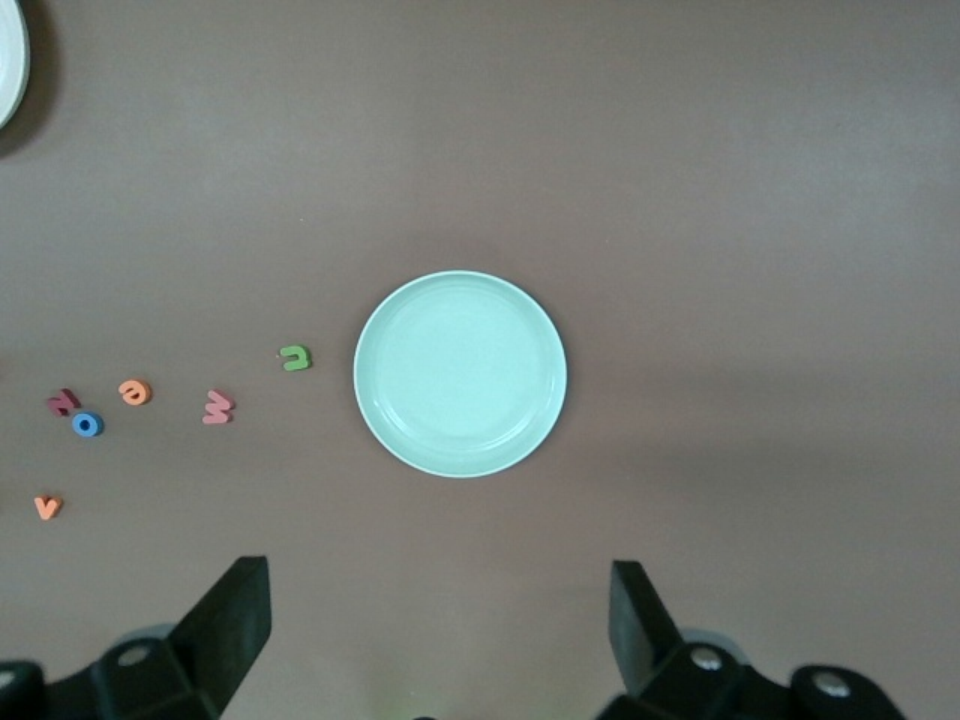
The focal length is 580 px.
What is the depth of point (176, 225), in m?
0.542
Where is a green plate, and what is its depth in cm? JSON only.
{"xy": [461, 374], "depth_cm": 56.0}
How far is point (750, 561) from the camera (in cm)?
60.0
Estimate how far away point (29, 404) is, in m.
0.583
